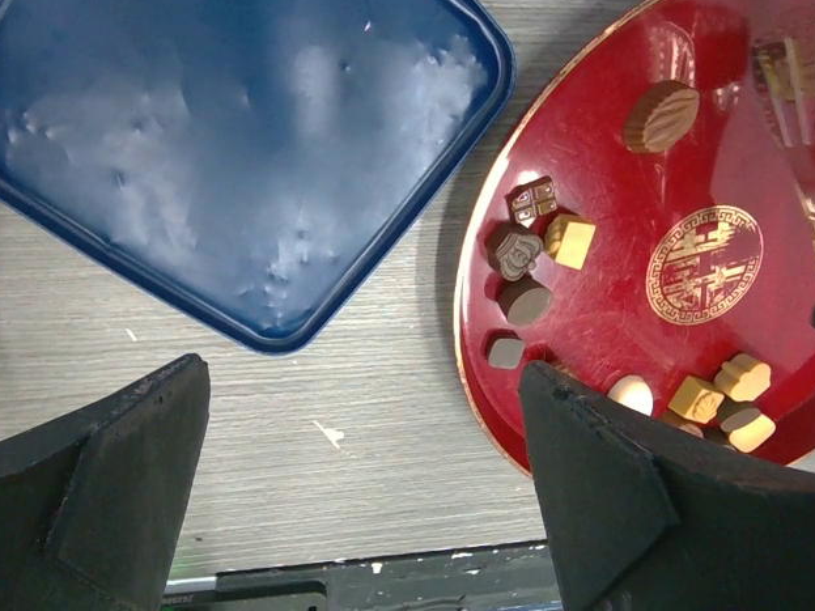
With respect to the blue lid at column 226, row 127, the illegible gold emblem at column 704, row 263 is positioned to the right in the frame.
Left/right direction to push the red plate at column 654, row 198 to the blue lid at column 226, row 127: left.
For the blue lid at column 226, row 127 versus the illegible gold emblem at column 704, row 263 in the camera frame, the vertical direction is up.
